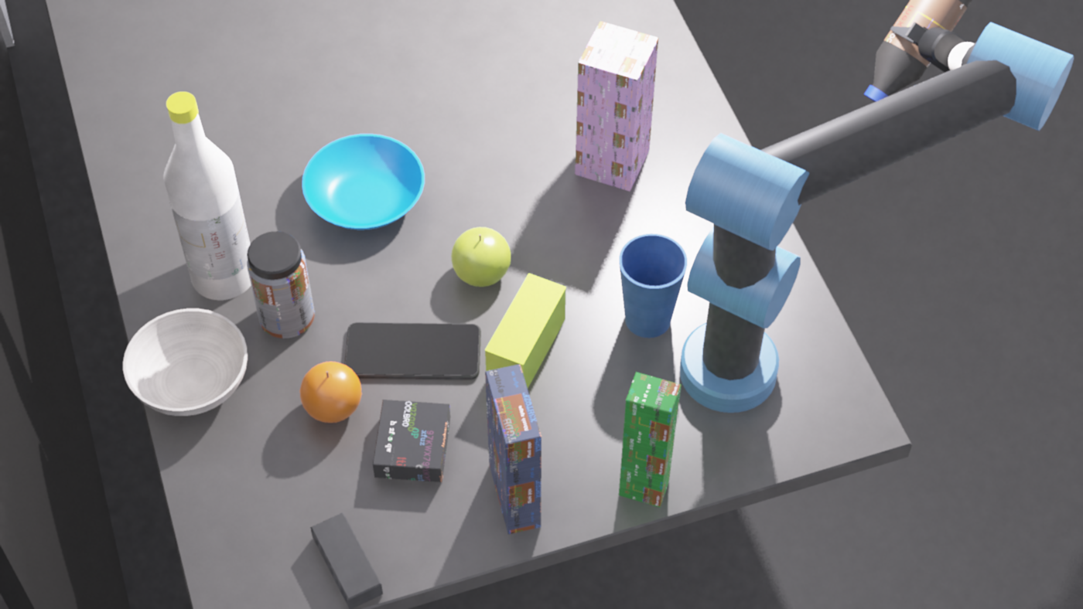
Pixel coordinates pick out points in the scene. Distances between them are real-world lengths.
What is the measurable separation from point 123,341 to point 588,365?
44.77 inches

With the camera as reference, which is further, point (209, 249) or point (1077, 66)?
point (1077, 66)

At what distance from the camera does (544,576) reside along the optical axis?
2604 millimetres

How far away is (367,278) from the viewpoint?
2057 millimetres

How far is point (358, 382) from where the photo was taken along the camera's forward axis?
75.67 inches

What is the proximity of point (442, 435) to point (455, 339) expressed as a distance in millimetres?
143

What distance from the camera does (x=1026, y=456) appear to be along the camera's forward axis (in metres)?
2.73

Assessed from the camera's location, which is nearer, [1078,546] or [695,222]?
[695,222]

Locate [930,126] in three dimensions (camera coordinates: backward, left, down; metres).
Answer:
(-1.731, -0.387, -0.177)

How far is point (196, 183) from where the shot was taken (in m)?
1.88

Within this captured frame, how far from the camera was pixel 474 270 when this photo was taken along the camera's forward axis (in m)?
2.01

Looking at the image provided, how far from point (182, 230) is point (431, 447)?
1.225 ft

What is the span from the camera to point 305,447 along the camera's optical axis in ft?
6.31

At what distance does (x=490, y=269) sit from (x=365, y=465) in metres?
0.27

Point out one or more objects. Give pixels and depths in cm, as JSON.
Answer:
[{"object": "box", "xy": [648, 439], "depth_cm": 177.5}]

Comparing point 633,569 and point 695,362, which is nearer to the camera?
point 695,362

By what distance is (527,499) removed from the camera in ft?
5.93

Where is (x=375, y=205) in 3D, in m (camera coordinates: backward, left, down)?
(-2.116, 0.202, -0.120)
